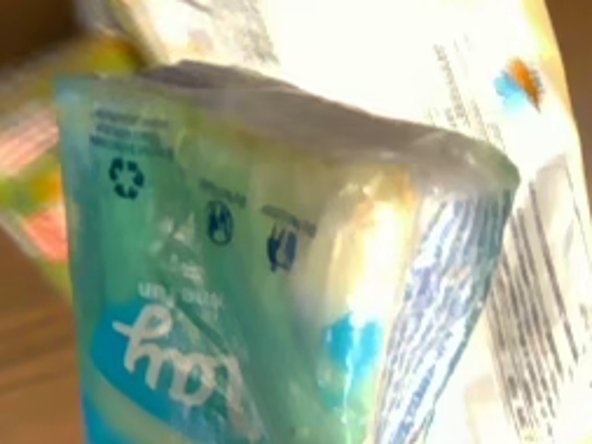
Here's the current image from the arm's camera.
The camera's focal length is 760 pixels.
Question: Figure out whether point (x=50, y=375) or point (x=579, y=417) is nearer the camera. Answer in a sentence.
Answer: It's point (x=579, y=417).

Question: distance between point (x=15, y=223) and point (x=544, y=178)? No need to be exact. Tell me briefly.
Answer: 15 centimetres

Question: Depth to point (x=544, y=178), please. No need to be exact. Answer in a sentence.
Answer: It's roughly 22 centimetres from the lens.

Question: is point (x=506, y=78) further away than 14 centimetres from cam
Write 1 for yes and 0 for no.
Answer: 1

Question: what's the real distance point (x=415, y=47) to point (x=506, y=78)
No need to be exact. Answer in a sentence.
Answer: I get 3 centimetres.

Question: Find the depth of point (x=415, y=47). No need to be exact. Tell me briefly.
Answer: Close to 21 centimetres.

